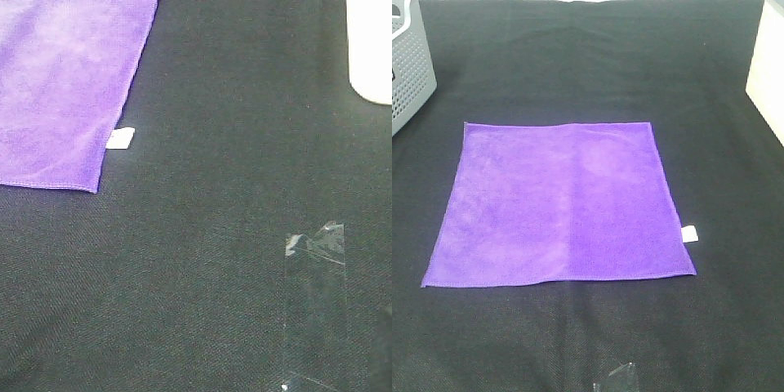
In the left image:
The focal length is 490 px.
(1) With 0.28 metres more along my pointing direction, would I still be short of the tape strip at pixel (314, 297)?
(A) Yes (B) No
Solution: B
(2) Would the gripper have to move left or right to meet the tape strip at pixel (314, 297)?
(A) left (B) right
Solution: B
